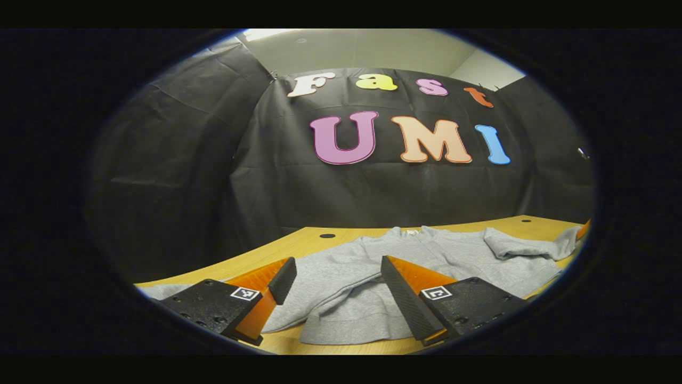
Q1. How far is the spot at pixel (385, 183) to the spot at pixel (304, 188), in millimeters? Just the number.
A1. 368

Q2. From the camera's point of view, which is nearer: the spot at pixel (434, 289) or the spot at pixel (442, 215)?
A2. spot at pixel (434, 289)

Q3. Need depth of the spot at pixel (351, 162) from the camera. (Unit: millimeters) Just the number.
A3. 747

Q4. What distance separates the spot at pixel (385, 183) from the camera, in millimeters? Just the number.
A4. 733

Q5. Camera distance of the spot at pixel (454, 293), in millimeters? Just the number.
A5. 61

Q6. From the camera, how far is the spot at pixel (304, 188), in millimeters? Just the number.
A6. 772

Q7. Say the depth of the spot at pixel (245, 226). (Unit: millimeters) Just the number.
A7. 755

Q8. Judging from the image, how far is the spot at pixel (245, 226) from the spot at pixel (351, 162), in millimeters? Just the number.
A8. 637

